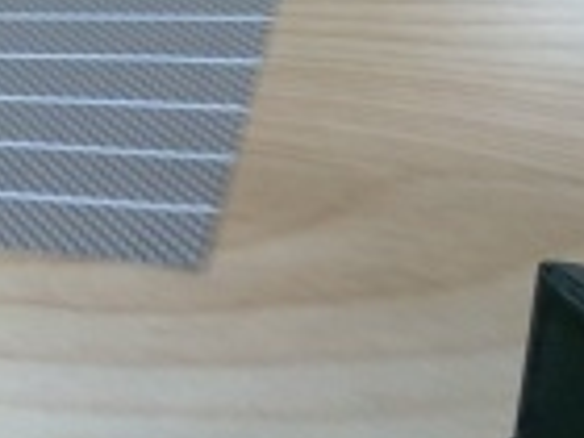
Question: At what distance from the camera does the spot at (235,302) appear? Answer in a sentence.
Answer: The spot at (235,302) sits 15.6 cm from the camera.

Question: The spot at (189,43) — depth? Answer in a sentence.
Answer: The camera sees the spot at (189,43) at a depth of 19.4 cm.

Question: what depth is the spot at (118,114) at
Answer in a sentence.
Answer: The distance from the camera to the spot at (118,114) comes out to 18.4 cm.

